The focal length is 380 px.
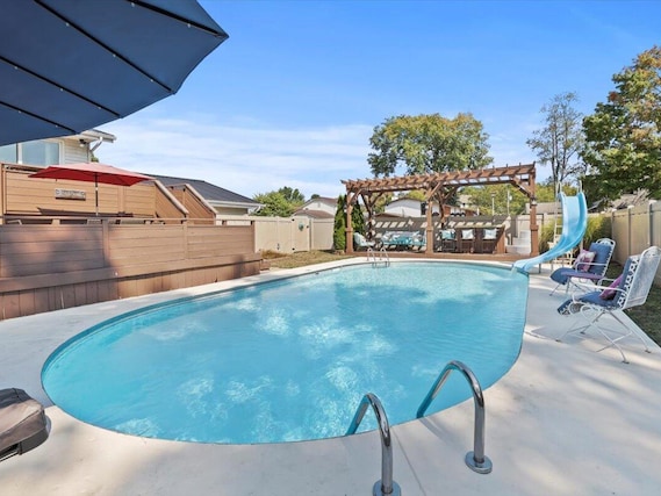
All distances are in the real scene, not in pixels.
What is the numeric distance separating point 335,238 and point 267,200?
902 inches

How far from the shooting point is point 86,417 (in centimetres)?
332

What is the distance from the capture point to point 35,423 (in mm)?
2371

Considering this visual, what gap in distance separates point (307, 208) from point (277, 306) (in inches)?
1533

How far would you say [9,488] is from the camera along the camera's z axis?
78.8 inches

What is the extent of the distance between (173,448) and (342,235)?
16.2m

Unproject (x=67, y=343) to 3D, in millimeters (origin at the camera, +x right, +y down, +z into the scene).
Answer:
(-3288, 1193, 4804)

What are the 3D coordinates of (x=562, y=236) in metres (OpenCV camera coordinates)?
(5.88, -0.29, 9.59)

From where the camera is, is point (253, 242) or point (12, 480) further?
point (253, 242)

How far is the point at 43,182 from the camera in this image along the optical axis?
334 inches

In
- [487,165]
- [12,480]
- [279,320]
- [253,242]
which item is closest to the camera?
[12,480]

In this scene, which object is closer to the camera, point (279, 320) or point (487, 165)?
point (279, 320)

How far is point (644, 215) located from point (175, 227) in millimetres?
11150

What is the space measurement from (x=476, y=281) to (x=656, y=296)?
412 centimetres

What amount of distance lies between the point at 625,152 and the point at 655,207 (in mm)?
10712

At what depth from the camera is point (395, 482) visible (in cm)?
194

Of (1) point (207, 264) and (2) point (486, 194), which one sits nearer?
(1) point (207, 264)

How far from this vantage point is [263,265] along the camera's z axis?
1194 centimetres

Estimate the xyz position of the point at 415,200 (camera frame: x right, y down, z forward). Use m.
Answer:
(9.08, -5.10, 40.69)

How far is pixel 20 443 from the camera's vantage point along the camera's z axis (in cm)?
230

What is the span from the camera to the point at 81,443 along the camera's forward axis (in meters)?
2.45

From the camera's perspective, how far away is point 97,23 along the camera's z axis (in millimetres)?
1867

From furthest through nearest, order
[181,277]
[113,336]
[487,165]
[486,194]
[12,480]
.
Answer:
[486,194]
[487,165]
[181,277]
[113,336]
[12,480]
